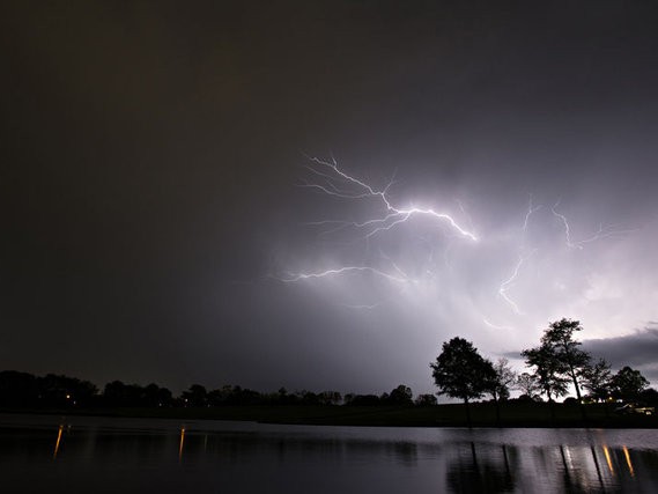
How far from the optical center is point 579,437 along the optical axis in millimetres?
31212

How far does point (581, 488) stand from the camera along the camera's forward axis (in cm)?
1105

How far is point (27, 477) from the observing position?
12.1 meters

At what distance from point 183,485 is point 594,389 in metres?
58.4

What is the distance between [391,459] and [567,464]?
719 cm

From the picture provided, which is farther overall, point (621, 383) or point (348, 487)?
point (621, 383)

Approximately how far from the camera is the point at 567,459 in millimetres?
17500

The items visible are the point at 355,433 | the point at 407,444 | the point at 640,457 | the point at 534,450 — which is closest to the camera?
the point at 640,457

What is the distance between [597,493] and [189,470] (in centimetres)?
1294

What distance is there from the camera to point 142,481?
39.2ft

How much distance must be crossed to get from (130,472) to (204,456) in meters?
5.94

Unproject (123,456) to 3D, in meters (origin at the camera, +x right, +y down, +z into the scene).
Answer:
(-9.59, 9.77, 18.35)

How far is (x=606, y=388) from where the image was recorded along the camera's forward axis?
5279 cm

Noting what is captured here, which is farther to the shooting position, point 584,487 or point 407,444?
point 407,444

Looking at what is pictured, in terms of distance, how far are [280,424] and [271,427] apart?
50.3ft

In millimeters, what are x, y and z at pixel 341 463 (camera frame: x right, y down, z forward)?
(544, 9346, 17084)

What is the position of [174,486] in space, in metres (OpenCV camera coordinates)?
(-4.47, 6.92, 11.39)

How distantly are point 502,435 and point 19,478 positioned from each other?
1419 inches

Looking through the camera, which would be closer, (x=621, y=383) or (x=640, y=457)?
(x=640, y=457)

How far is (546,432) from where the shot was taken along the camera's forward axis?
132 ft

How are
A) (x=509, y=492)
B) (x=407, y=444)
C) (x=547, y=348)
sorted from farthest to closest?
(x=547, y=348) > (x=407, y=444) > (x=509, y=492)

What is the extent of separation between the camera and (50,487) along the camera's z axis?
10652 mm

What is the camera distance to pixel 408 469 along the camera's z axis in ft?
50.0
